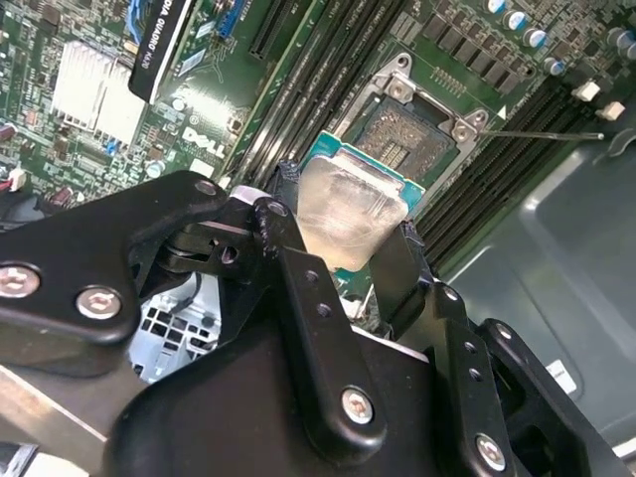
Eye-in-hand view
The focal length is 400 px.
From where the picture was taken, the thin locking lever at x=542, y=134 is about 226 mm away.
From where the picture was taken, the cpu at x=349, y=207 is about 145 mm away.
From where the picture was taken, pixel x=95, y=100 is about 210 mm away.
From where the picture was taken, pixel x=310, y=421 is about 60 mm away.
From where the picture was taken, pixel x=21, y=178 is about 244 mm away.
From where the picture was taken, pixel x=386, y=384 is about 78 mm away.
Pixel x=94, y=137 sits 232 mm from the camera.
